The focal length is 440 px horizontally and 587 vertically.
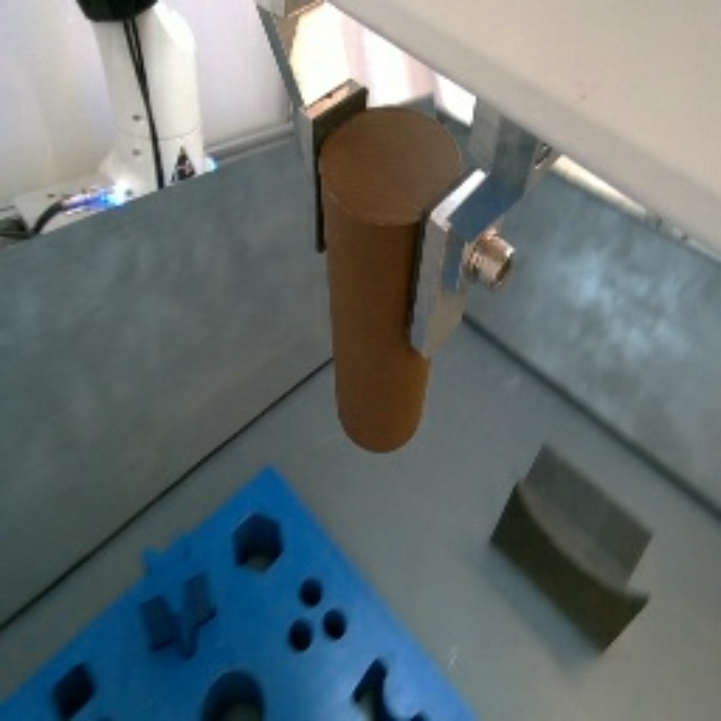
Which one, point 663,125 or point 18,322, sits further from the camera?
point 18,322

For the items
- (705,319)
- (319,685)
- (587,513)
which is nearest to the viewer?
(319,685)

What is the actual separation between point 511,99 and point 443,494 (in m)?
0.43

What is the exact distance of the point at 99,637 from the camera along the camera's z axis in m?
0.31

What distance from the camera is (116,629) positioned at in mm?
313

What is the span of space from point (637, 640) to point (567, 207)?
1.388 ft

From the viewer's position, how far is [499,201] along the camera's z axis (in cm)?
10.5

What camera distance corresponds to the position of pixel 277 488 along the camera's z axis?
0.40m

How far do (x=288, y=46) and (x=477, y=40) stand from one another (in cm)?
6.2

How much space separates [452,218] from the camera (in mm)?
103

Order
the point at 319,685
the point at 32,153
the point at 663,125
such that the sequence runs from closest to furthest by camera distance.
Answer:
the point at 663,125 → the point at 319,685 → the point at 32,153

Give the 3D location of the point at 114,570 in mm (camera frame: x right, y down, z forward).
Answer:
(-210, 137, 386)

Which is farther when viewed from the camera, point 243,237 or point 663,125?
point 243,237

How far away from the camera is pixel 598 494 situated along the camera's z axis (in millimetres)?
459

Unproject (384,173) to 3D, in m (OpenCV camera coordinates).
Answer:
(0.009, -0.039, 0.120)

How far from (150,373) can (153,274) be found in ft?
0.24

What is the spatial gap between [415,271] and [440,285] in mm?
11

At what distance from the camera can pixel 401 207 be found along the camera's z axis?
0.374 feet

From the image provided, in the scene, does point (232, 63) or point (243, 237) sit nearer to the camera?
point (243, 237)

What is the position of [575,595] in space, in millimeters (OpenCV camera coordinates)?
(203, 158, 397)

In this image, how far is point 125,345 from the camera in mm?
416

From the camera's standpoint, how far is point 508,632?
399 mm

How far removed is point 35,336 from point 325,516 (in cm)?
28.6
